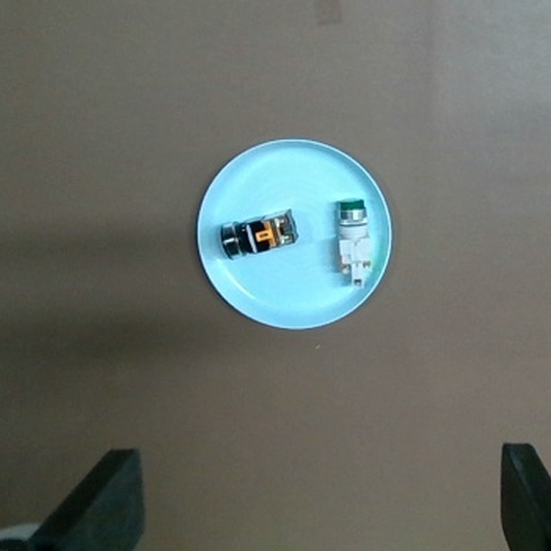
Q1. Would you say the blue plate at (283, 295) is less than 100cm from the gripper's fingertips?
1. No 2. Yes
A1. 2.

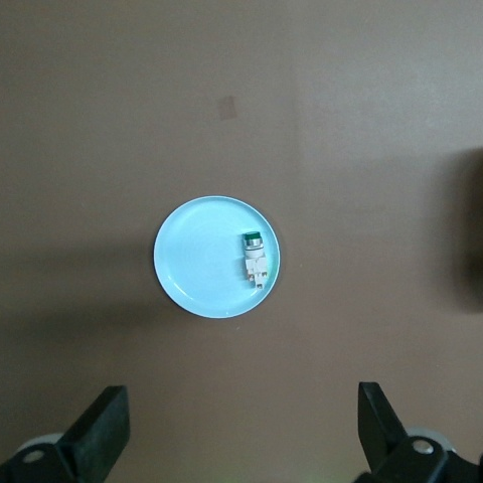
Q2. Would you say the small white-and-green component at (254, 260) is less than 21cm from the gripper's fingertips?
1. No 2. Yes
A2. 1.

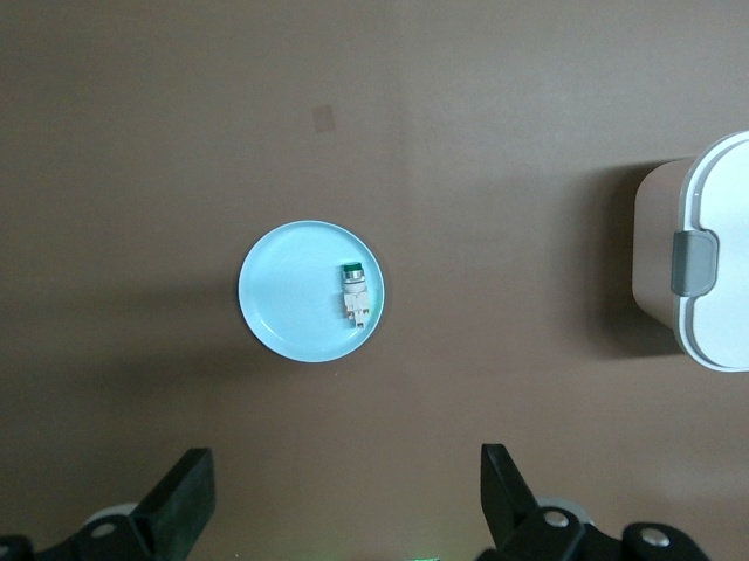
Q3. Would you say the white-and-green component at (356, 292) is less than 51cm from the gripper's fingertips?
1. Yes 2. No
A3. 1.

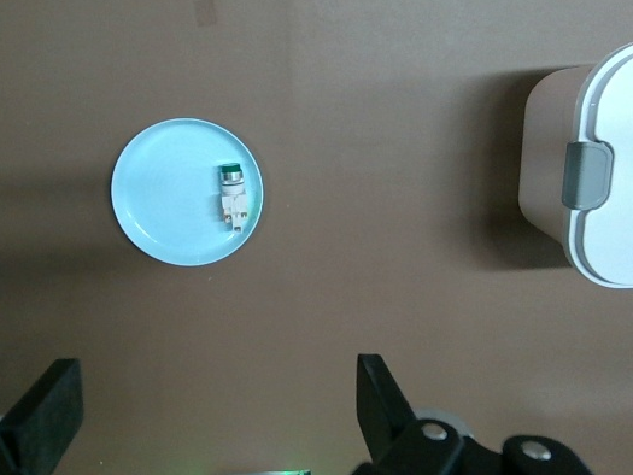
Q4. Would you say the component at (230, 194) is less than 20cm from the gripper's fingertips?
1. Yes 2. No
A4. 2.

